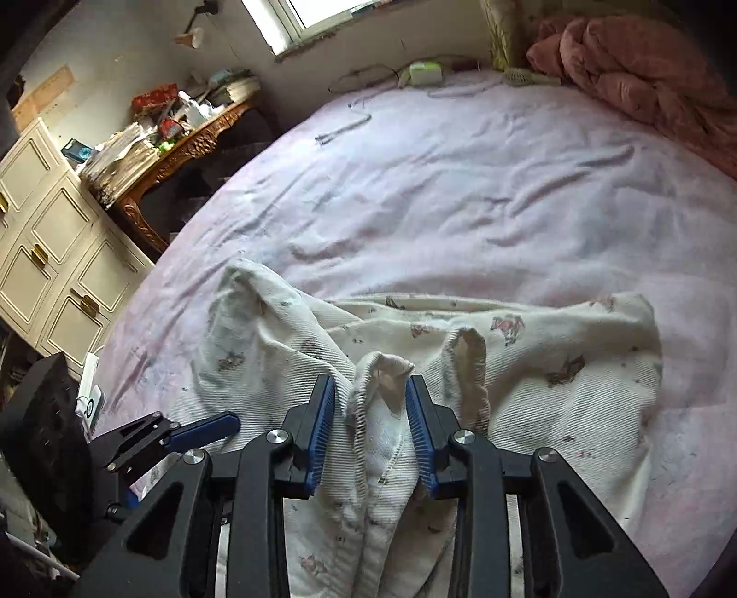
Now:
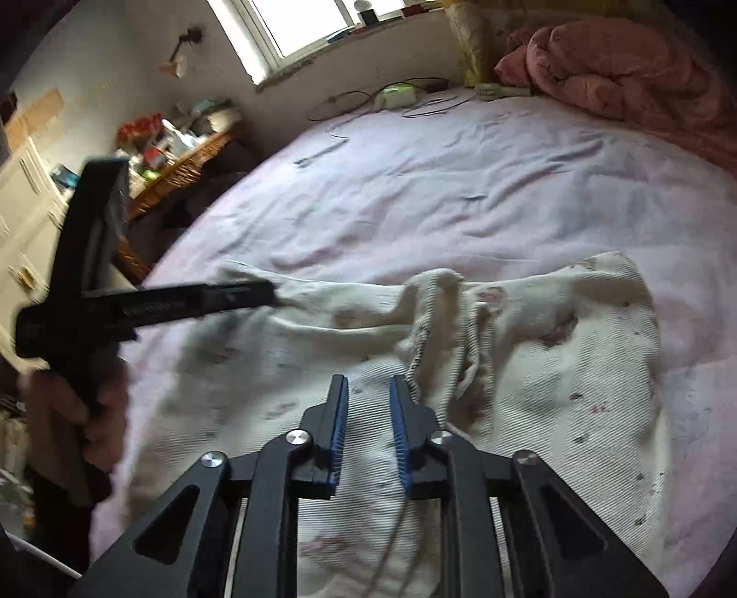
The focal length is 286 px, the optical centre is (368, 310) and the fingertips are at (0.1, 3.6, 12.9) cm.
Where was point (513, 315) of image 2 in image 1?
[526, 349]
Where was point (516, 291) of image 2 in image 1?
[534, 324]
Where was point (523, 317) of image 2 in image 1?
[535, 353]
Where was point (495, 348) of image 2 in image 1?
[500, 380]
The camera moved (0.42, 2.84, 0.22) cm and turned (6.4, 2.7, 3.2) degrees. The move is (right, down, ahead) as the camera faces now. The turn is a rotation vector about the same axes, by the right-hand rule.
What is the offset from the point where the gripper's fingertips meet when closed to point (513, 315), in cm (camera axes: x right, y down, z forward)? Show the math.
Same point in image 1: (526, 349)
Lens distortion: too large to triangulate
Depth by eye ≈ 12.1 cm
Right of the camera ≈ 6.8 cm
Down from the camera ≈ 0.2 cm
Offset = (right, down, depth) - fingertips = (6.8, 0.2, 12.1) - (0.1, 3.6, 12.9) = (6.7, -3.4, -0.8) cm
Would closing now pinch that exact spot? no
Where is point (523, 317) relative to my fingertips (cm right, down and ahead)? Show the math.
Same point in image 1: (535, 353)
Lens distortion: too large to triangulate
Depth by eye ≈ 11.9 cm
Right of the camera ≈ 7.2 cm
Down from the camera ≈ 0.3 cm
Offset = (right, down, depth) - fingertips = (7.2, 0.3, 11.9) - (0.1, 3.6, 12.9) = (7.1, -3.3, -1.0) cm
Would closing now pinch that exact spot? no
